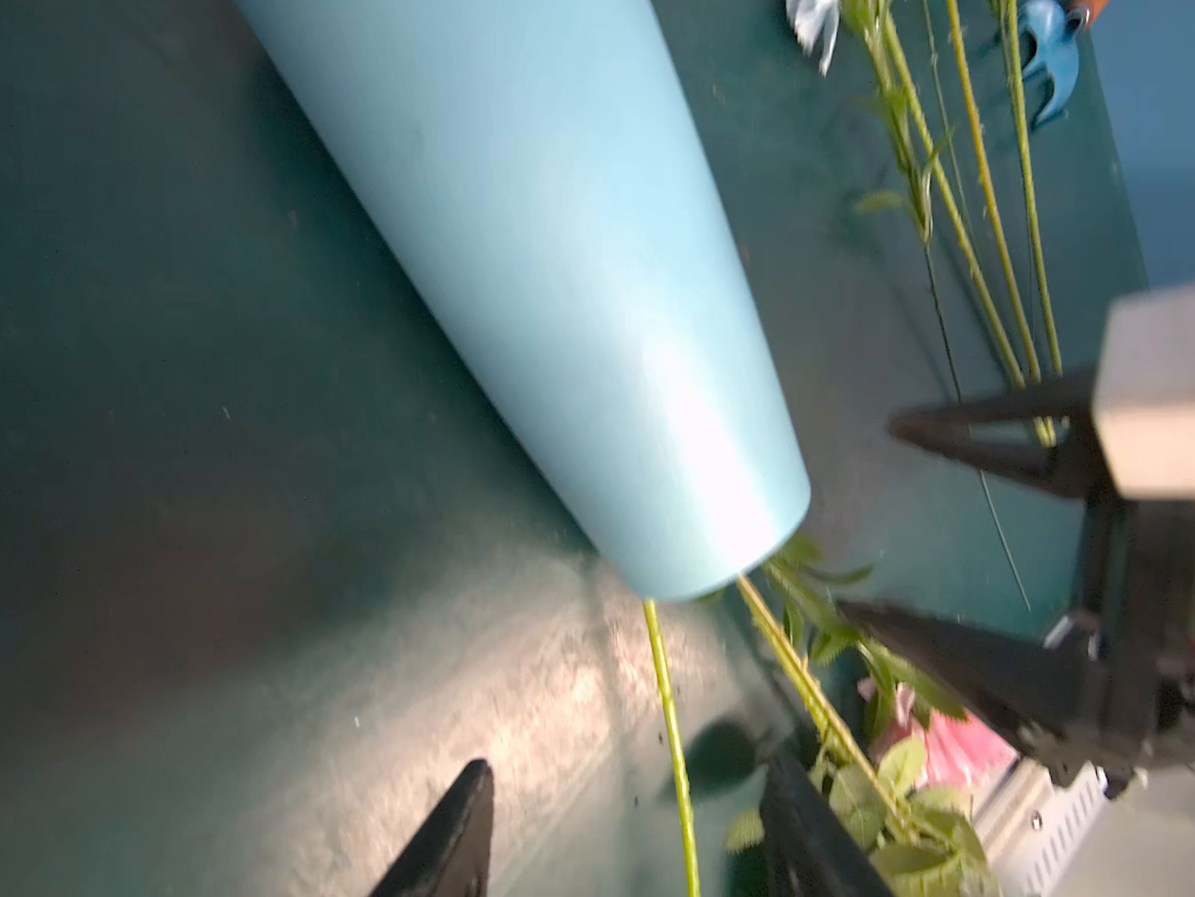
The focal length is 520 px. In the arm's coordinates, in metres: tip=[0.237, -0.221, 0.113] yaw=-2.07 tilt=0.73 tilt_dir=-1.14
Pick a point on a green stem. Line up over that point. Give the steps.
Green stem: pixel (687, 820)
Where the gripper would land: (492, 642)
Gap right in the picture ≈ 0.072 m
Gap up in the picture ≈ -0.068 m
Picture right, in the arm's axes = (cos(yaw), sin(yaw)) = (cos(-2.07), sin(-2.07)) = (-0.479, -0.878)
Picture up, in the arm's axes = (-sin(yaw), cos(yaw)) = (0.878, -0.479)
Move = gap right × picture right + gap up × picture up = 0.072 × (-0.479, -0.878) + (-0.068) × (0.878, -0.479) = (-0.094, -0.031) m
Target = tip + move = (0.237, -0.221) + (-0.094, -0.031) = (0.143, -0.252) m
Length of the move = √((-0.094)² + (-0.031)²) = 0.099 m
Already lined up (within 0.02 m)? 0.099 ≥ 0.02, so no
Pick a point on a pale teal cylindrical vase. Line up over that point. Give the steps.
Pale teal cylindrical vase: pixel (484, 84)
Where the gripper would land: (492, 642)
Gap right in the picture ≈ -0.025 m
Gap up in the picture ≈ 0.124 m
Picture right, in the arm's axes = (cos(yaw), sin(yaw)) = (cos(-2.07), sin(-2.07)) = (-0.479, -0.878)
Picture up, in the arm's axes = (-sin(yaw), cos(yaw)) = (0.878, -0.479)
Move = gap right × picture right + gap up × picture up = -0.025 × (-0.479, -0.878) + 0.124 × (0.878, -0.479) = (0.121, -0.037) m
Target = tip + move = (0.237, -0.221) + (0.121, -0.037) = (0.358, -0.258) m
Length of the move = √(0.121² + (-0.037)²) = 0.127 m
Already lined up (within 0.02 m)? 0.127 ≥ 0.02, so no
